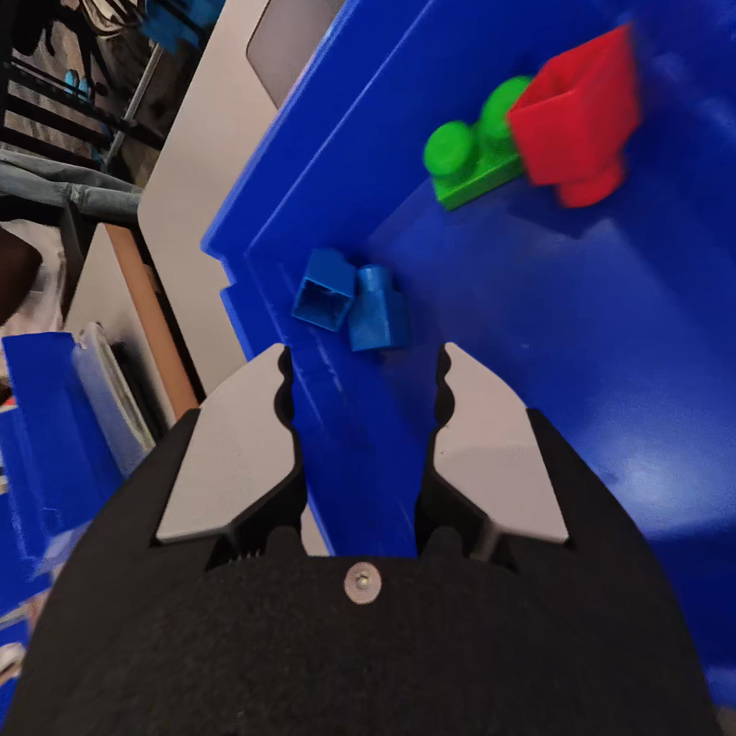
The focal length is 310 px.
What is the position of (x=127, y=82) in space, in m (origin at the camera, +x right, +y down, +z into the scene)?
(-1.405, -1.670, 1.807)

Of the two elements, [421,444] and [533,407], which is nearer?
[533,407]

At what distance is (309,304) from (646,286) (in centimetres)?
18.6

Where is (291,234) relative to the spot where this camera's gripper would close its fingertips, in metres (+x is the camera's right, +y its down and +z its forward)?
(-0.050, -0.079, 0.062)

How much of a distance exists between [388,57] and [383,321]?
4.94 inches

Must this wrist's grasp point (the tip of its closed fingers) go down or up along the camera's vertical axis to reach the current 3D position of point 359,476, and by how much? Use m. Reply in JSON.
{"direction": "down", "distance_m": 0.072}

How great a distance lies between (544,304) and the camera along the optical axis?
178mm

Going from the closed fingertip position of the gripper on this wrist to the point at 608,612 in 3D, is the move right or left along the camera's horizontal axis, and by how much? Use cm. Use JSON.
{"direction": "right", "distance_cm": 3.9}

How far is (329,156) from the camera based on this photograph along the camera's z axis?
169 mm

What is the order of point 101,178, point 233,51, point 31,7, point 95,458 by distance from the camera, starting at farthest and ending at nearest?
1. point 31,7
2. point 101,178
3. point 95,458
4. point 233,51

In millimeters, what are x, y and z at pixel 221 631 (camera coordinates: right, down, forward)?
(-21, 37, 44)

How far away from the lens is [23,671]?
43mm

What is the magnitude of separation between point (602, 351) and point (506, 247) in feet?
0.260

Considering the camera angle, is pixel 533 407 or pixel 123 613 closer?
pixel 123 613

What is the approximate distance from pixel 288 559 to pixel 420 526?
14.9 centimetres

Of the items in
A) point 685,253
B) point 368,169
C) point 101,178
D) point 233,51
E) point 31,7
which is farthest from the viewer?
point 31,7

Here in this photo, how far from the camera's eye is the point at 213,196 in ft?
1.133

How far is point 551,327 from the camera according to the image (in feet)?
0.581

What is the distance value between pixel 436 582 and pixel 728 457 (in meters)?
0.181

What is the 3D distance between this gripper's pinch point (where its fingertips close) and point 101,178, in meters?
1.138

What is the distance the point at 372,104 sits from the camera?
0.155m

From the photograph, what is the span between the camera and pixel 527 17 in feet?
0.479

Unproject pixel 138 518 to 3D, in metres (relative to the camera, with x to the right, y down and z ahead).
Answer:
(-0.046, 0.030, 0.062)

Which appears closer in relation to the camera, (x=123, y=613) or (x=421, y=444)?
(x=123, y=613)

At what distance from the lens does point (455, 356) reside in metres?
0.114

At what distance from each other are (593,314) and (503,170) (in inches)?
3.67

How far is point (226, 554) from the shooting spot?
6.1 cm
